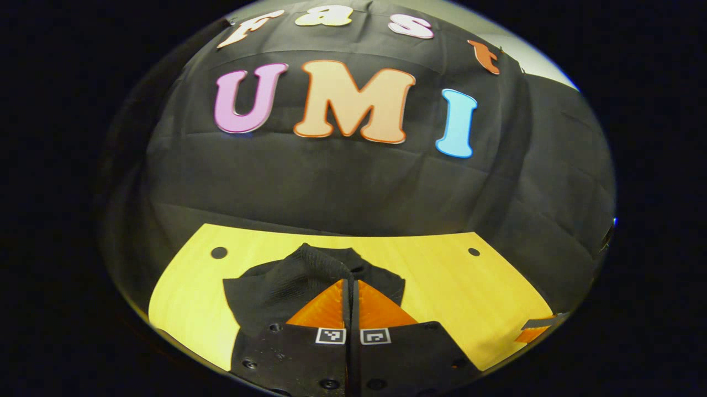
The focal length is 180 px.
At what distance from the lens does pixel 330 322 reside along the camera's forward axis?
7.4 centimetres

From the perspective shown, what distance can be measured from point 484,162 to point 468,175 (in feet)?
0.304

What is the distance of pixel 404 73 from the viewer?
38.5 centimetres

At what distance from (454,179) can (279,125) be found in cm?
59.3

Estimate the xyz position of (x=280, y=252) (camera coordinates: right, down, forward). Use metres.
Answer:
(-0.183, 0.149, 0.397)

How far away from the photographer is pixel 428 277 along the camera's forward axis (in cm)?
35.7

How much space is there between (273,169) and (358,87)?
37.8 centimetres

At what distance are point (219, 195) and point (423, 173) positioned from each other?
0.717 metres

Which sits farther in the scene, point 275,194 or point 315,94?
point 275,194

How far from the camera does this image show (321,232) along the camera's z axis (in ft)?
1.874

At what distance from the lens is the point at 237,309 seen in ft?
0.618

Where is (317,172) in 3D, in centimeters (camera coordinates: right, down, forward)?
(-10.7, -9.6, 51.0)

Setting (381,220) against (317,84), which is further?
(381,220)

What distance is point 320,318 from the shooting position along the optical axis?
7.6 centimetres

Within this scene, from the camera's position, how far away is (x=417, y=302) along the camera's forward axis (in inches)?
11.08

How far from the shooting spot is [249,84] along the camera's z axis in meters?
0.367

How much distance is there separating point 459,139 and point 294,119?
52.6 cm

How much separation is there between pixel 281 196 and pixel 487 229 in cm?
78.7

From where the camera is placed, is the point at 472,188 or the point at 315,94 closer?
the point at 315,94

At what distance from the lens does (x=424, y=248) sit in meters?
0.481

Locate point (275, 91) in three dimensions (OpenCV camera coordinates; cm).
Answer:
(-23.3, -37.2, 39.0)
